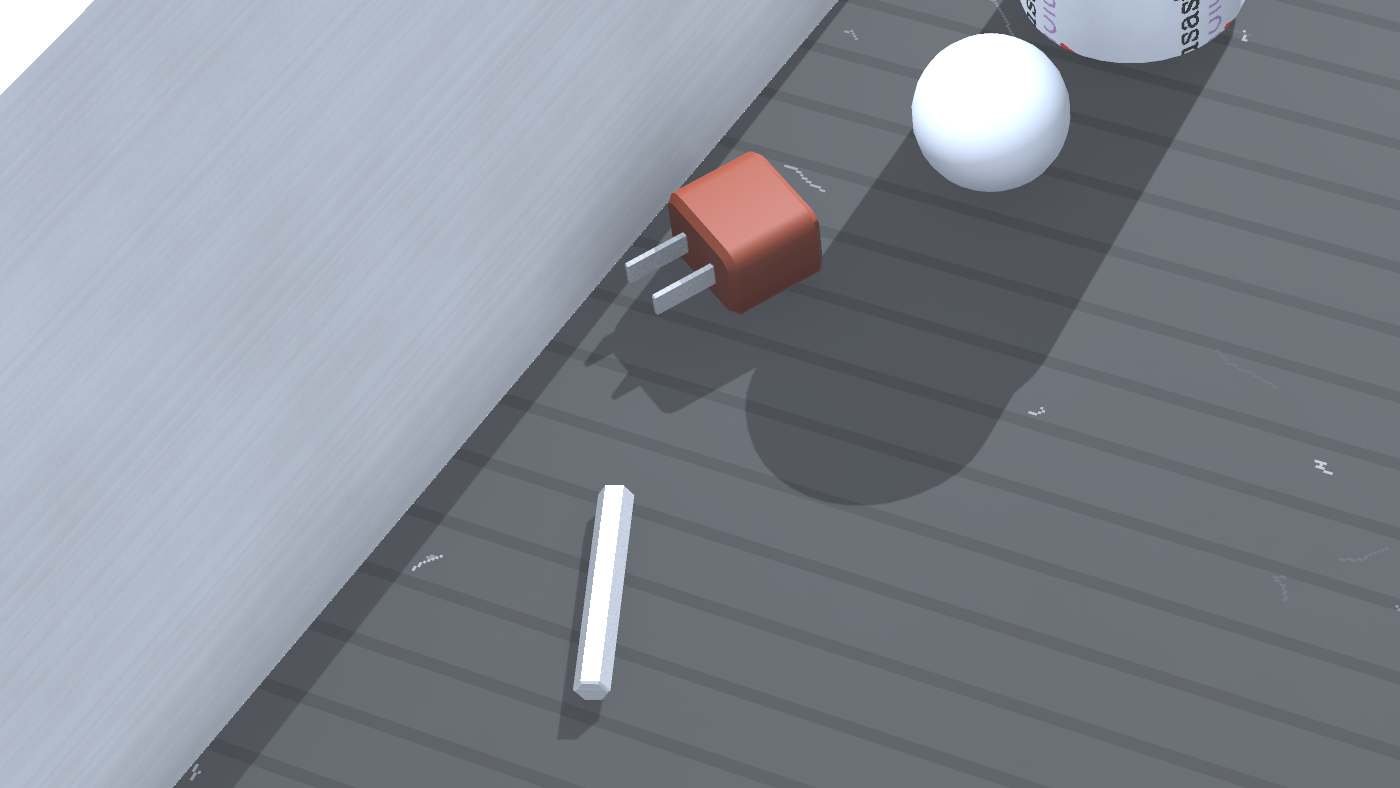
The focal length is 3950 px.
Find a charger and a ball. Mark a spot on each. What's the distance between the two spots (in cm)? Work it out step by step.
Charger: at (736, 237), depth ≈ 97.1 cm
Ball: at (991, 112), depth ≈ 97.5 cm
Difference across the image ≈ 7.0 cm
Depth difference = 97.5 - 97.1 = 0.4 cm
Total distance = √(difference across the image² + depth difference²) = √(7.0² + 0.4²) = 7.0 cm
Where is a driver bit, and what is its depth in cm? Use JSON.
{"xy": [603, 593], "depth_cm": 92.7}
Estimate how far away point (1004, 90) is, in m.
0.975
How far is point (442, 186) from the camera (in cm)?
90.8
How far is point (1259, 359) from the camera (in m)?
0.963
